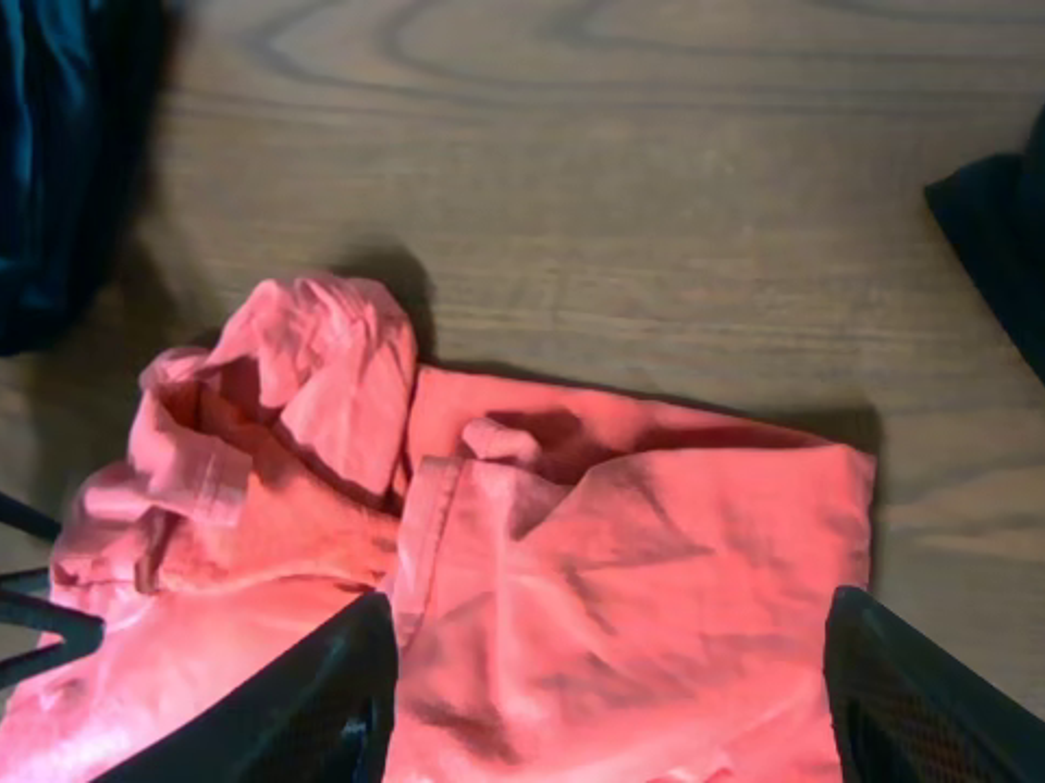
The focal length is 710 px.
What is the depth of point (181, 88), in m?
0.438
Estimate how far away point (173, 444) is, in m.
0.302
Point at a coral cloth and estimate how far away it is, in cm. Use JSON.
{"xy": [623, 547], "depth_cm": 27.3}
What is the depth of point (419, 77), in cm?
39.3
